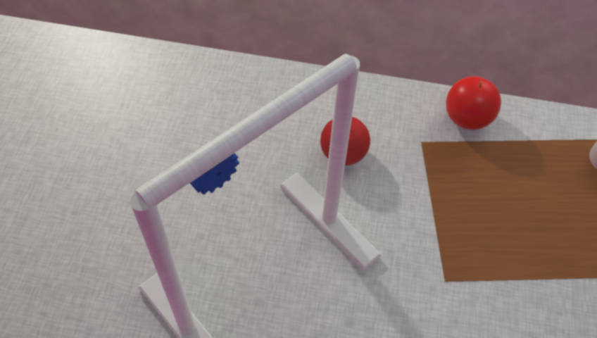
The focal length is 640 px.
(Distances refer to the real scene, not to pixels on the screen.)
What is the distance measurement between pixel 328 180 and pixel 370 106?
23.9 cm

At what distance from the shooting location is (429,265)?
2.651 feet

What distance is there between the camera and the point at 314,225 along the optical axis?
2.739ft

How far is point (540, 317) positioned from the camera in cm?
77.4

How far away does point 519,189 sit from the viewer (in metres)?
0.872

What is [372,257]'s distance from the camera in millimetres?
799

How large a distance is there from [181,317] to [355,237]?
244 millimetres

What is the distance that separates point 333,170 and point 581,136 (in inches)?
16.69

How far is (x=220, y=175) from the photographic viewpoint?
561mm

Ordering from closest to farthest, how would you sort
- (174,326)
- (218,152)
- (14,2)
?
(218,152) → (174,326) → (14,2)

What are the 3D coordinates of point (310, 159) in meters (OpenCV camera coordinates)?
(0.017, -0.013, 0.891)

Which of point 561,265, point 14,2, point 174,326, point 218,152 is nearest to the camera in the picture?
point 218,152

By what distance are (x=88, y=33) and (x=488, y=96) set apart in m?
0.615

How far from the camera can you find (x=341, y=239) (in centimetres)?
81.2

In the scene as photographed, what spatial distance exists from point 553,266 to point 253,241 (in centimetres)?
38.0

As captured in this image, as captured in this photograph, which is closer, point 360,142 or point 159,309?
point 159,309

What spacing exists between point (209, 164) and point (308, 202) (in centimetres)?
33.6

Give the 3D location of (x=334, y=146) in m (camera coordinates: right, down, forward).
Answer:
(0.038, -0.024, 0.683)

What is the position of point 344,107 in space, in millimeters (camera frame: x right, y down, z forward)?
(45, -60, 624)

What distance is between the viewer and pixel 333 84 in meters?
0.571

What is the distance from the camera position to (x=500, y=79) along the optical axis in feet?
4.575

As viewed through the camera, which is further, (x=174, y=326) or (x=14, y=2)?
(x=14, y=2)

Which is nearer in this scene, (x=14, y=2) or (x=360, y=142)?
(x=360, y=142)
